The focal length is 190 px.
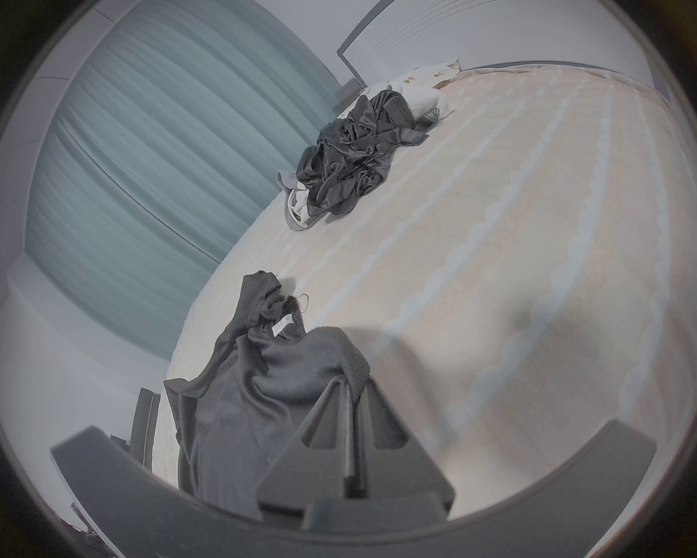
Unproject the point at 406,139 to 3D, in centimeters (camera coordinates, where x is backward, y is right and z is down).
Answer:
(-31.0, 11.7, -27.6)

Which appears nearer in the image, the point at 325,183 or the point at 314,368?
the point at 314,368

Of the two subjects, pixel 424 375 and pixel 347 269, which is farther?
pixel 347 269

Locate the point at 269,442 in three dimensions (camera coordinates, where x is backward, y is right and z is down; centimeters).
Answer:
(-13.3, -7.3, 15.1)

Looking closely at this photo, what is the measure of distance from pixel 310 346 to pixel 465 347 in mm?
117

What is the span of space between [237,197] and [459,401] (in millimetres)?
1616

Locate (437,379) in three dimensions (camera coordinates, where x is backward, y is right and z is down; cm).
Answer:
(-10.5, 5.8, 6.4)

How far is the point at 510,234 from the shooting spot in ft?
0.39

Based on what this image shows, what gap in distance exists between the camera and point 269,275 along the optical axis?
262 millimetres

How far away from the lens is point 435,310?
0.431 ft

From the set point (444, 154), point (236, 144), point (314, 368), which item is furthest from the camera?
point (236, 144)

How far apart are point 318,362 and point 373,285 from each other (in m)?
0.09

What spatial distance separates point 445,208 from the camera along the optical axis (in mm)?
176

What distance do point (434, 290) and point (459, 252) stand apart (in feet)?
0.13

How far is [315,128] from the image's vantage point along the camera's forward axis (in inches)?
46.68

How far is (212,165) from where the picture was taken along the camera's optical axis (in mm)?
1041

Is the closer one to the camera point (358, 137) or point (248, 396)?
point (248, 396)

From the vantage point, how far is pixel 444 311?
0.13 m

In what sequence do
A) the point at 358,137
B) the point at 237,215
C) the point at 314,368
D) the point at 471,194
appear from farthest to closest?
1. the point at 237,215
2. the point at 358,137
3. the point at 471,194
4. the point at 314,368

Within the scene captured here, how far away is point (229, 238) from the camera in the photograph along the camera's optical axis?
4.478 feet

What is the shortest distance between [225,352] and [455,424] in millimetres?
345

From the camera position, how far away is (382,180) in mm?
289

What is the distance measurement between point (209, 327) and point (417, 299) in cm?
61.7
